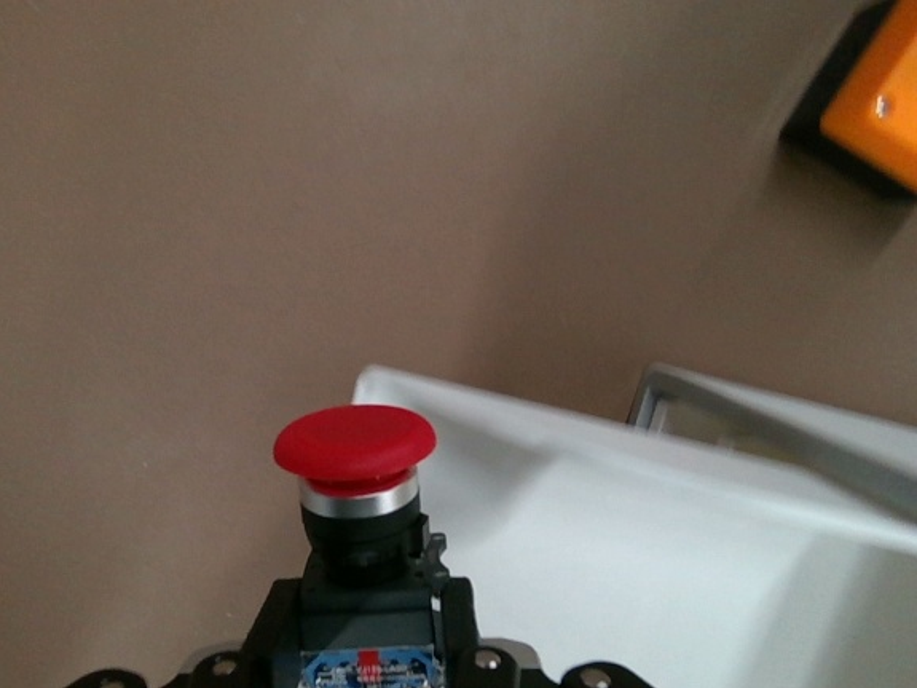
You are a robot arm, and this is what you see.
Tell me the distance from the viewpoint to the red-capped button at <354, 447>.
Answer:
The camera is separated from the red-capped button at <354, 447> by 13.7 centimetres.
